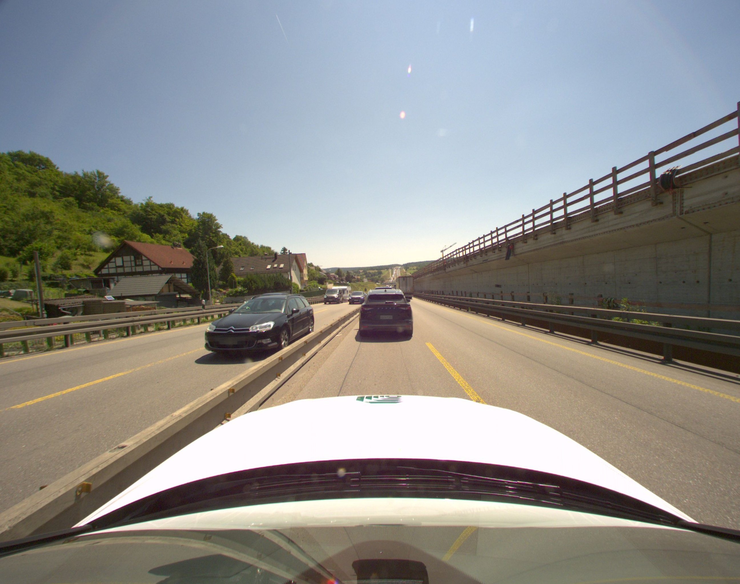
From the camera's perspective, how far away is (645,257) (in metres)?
10.4

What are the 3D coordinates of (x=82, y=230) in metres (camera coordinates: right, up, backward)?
(-56.81, 11.41, -53.69)

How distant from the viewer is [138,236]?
6176cm

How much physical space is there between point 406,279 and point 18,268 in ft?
155

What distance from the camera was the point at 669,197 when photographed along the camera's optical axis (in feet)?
27.8

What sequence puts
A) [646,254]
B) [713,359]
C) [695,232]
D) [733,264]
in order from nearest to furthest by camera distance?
[713,359] → [733,264] → [695,232] → [646,254]

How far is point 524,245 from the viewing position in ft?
55.6

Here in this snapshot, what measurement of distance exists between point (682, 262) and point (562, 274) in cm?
600

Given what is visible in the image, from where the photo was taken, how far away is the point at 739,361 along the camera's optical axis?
17.0 feet

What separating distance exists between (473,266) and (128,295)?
37.2m

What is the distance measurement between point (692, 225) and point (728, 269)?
1.49 meters

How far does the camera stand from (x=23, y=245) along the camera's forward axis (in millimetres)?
38495

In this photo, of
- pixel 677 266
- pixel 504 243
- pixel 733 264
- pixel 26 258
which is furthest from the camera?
pixel 26 258

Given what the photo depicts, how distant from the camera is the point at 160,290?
105 ft

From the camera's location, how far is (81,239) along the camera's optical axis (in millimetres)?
47367

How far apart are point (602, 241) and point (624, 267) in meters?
1.31

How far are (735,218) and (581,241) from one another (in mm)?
5009

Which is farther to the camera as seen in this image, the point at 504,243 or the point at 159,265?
the point at 159,265

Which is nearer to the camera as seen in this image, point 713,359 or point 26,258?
point 713,359

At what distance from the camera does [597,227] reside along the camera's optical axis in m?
11.3

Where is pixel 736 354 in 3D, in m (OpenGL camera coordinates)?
(5.75, -1.00, -4.40)

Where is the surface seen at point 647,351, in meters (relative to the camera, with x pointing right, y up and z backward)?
(6.79, -1.52, -6.91)
